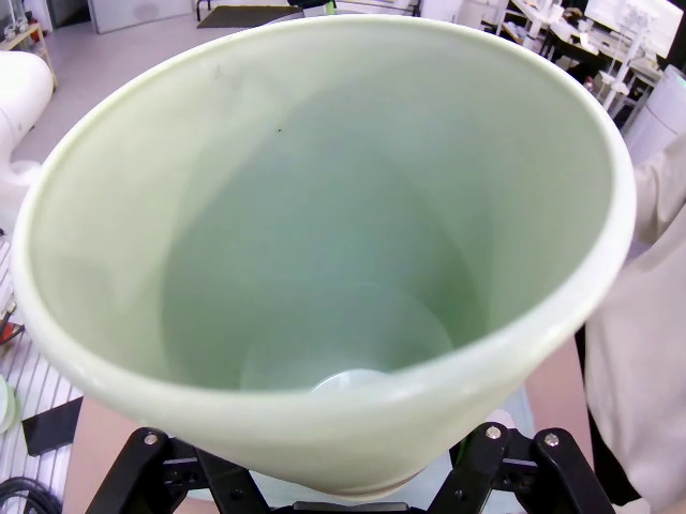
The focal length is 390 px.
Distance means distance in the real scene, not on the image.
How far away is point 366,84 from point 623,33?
2.686 m

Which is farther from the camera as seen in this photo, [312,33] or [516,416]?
[516,416]

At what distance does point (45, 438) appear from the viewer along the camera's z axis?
0.414 m

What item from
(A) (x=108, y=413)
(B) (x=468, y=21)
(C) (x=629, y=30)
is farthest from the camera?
(B) (x=468, y=21)

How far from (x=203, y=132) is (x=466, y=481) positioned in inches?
4.75

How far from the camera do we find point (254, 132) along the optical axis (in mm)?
115

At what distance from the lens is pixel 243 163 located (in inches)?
4.71

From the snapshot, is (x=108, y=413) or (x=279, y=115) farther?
(x=108, y=413)

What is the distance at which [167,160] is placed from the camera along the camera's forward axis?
102 millimetres

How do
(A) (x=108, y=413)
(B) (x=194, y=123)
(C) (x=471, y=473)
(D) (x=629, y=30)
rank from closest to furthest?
(C) (x=471, y=473) < (B) (x=194, y=123) < (A) (x=108, y=413) < (D) (x=629, y=30)

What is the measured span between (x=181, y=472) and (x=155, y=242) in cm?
6.6

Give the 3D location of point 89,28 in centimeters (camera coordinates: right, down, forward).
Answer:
(-272.6, -251.1, 288.5)

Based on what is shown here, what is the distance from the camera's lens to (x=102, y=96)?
82.21 inches

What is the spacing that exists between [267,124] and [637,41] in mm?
2664

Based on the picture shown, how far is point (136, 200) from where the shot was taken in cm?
9.6

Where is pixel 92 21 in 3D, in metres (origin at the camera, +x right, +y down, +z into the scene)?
(-2.557, -2.449, 2.725)

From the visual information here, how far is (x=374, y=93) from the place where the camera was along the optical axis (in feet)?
0.363

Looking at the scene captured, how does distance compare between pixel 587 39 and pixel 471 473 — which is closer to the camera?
pixel 471 473

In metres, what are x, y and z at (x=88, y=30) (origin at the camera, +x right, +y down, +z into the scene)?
(-2.704, -2.457, 2.854)

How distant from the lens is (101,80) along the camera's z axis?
2.219 meters

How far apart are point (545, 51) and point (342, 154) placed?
264.4 cm

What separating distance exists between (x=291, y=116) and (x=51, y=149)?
2.492m

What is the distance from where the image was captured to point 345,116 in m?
0.116
